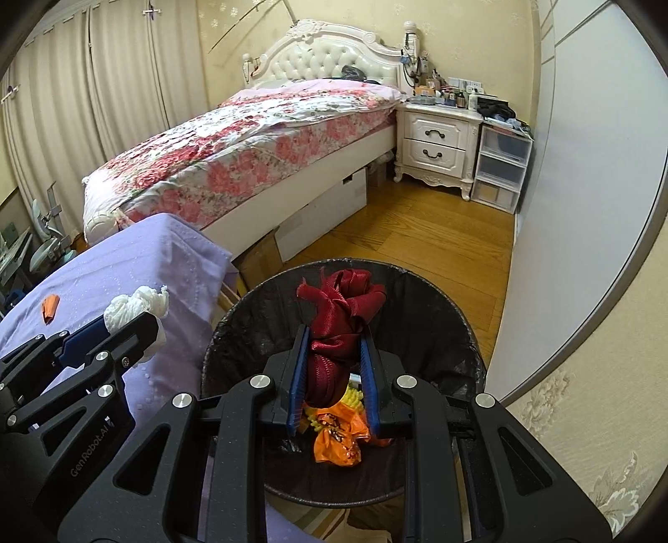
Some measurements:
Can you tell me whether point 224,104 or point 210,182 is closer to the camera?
point 210,182
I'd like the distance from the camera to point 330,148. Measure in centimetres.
103.7 centimeters
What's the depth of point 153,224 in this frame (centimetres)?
30.5 centimeters
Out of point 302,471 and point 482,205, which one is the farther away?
point 482,205
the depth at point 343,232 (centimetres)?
130.2 centimeters
